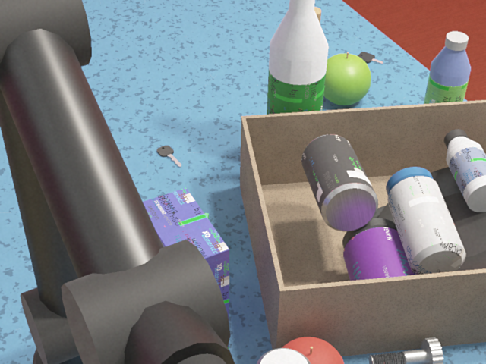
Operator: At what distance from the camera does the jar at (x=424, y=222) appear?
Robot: approx. 89.7 cm
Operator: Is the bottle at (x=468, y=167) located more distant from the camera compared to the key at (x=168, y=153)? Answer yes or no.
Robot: no
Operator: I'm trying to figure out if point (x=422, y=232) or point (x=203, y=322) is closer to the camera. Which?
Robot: point (x=203, y=322)
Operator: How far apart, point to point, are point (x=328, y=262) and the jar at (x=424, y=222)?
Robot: approx. 16.9 cm
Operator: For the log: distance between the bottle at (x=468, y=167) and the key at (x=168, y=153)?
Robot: approx. 42.2 cm
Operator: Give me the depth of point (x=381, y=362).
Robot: approx. 89.0 cm
